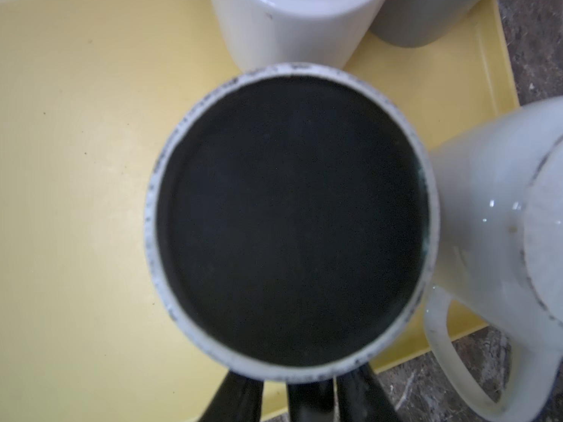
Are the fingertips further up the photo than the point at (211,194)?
No.
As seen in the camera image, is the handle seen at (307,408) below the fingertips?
Yes.
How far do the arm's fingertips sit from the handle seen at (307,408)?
About 24 millimetres straight-line.
